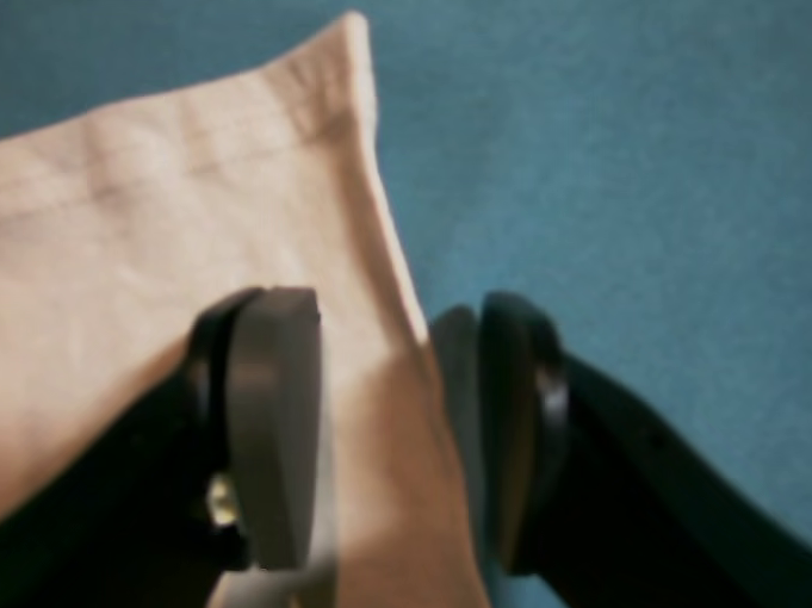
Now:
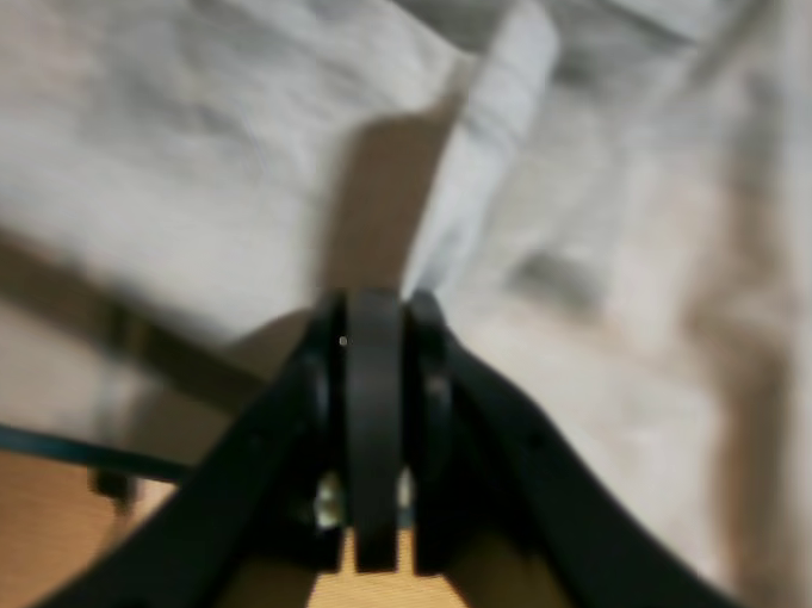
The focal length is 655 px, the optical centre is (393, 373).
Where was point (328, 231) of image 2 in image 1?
out of view
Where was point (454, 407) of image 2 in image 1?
on the gripper
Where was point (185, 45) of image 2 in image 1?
out of view
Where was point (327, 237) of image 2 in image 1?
out of view
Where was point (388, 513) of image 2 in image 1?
on the gripper
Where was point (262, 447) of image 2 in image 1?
on the gripper
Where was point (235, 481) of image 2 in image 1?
on the gripper
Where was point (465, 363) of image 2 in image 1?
on the gripper
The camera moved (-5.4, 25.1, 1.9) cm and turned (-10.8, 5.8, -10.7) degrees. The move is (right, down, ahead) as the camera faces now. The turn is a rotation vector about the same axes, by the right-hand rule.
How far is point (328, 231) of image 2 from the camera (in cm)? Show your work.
In image 1: out of view, so can't triangulate
Estimated depth ≈ 13.4 cm
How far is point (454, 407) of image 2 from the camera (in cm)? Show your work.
In image 1: it moves with the camera, so can't triangulate
Estimated depth ≈ 9.4 cm
